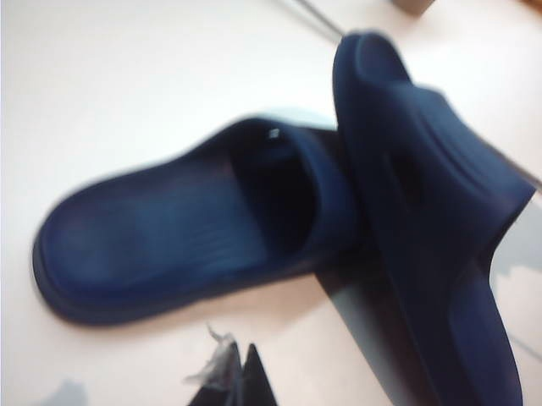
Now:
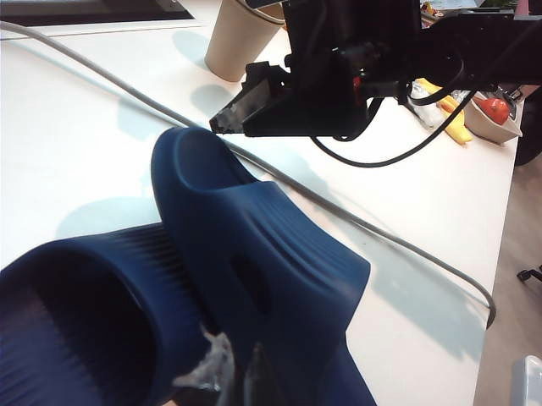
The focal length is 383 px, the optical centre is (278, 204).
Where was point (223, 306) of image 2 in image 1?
[376, 194]
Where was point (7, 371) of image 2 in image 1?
[205, 207]
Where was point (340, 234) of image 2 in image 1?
hidden
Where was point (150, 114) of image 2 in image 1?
[329, 42]
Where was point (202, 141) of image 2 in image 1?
[381, 47]
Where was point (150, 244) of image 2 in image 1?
[320, 135]
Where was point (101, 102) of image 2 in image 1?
[290, 27]
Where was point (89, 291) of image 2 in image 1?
[265, 170]
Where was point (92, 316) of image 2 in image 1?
[266, 189]
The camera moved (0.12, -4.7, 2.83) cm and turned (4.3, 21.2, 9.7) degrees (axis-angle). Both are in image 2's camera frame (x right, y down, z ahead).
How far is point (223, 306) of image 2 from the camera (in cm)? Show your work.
Match in image 1: (376, 194)
Lens distortion: small
Corrected for the turn = (376, 194) rotated by (-4.3, -21.2, -9.7) degrees = (232, 219)
Parallax in y = 219 − 306 = -87 px
Pixels from centre = 219 − 204 = 15 px
Depth = (focal length × move down − pixels from centre × move ahead) ÷ parallax = (383 × (-4.7) − 15 × 2.83) ÷ (-87) = (-1800.1 − 42.45) ÷ (-87) = -1842.55 ÷ (-87) = 21.2 cm
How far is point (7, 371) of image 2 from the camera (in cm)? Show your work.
Match in image 1: (205, 207)
Lens distortion: small
Corrected for the turn = (205, 207) rotated by (-4.3, -21.2, -9.7) degrees = (43, 266)
Parallax in y = 266 − 371 = -105 px
Pixels from centre = 266 − 204 = 62 px
Depth = (focal length × move down − pixels from centre × move ahead) ÷ parallax = (383 × (-4.7) − 62 × 2.83) ÷ (-105) = (-1800.1 − 175.46) ÷ (-105) = -1975.56 ÷ (-105) = 18.8 cm
